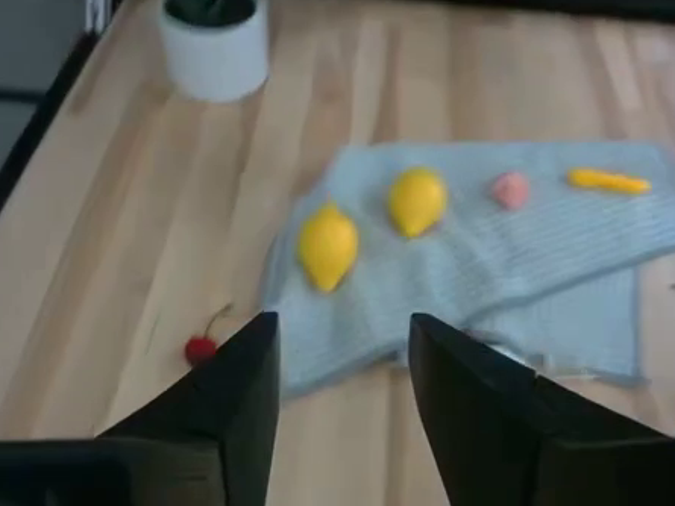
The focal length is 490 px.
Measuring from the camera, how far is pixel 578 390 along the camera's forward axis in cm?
34.7

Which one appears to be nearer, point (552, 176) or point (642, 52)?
point (552, 176)

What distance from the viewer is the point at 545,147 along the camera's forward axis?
45.6 cm

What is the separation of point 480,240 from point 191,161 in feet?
0.824

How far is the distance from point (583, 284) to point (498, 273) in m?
0.070

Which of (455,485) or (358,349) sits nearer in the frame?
(455,485)

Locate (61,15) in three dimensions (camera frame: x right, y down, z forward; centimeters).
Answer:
(-30.6, -26.3, 52.7)

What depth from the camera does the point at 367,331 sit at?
347 mm

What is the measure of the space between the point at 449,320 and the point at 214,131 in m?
0.267

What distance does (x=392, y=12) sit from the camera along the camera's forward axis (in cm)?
56.3

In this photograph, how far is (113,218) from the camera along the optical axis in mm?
390

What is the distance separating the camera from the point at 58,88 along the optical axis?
46.4 centimetres

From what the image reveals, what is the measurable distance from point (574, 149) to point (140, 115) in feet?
1.308

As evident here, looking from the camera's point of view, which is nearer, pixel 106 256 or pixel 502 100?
pixel 106 256

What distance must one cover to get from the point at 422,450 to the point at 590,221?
237 mm

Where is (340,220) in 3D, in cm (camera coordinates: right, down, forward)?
(0.2, -2.3, 35.5)

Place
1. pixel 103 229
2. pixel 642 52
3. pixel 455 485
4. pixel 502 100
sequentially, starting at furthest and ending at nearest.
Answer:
pixel 642 52 → pixel 502 100 → pixel 103 229 → pixel 455 485

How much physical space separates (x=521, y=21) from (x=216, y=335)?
0.489 m

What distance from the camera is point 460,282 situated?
36.7cm

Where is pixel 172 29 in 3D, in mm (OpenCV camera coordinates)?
(-143, -193, 416)

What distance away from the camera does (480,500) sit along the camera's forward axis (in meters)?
0.077

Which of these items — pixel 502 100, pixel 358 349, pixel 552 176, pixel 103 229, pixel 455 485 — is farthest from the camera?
pixel 502 100

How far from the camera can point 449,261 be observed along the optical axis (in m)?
0.376
